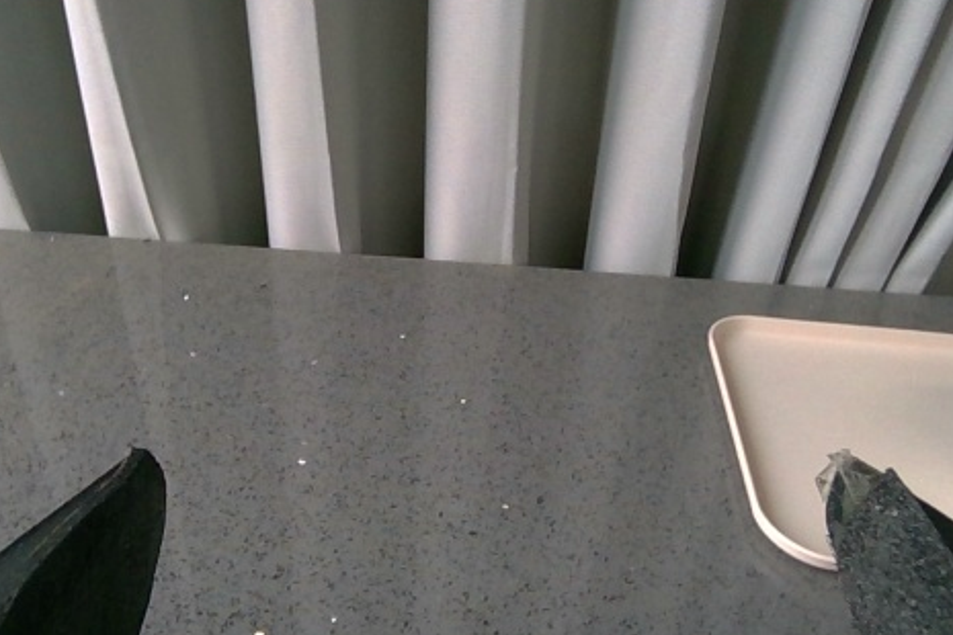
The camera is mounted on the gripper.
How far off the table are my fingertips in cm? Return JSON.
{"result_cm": 24.0}
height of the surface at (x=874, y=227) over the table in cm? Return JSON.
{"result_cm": 5.7}
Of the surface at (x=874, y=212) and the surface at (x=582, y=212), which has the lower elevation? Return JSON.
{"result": "surface at (x=582, y=212)"}
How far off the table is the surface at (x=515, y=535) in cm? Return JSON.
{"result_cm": 0.0}
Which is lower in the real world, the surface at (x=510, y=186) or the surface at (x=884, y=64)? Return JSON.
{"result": "surface at (x=510, y=186)"}
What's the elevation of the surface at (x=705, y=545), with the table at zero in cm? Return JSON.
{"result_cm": 0.0}
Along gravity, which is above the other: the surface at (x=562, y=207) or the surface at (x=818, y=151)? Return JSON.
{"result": "surface at (x=818, y=151)"}
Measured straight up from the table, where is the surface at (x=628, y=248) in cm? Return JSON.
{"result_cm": 2.4}
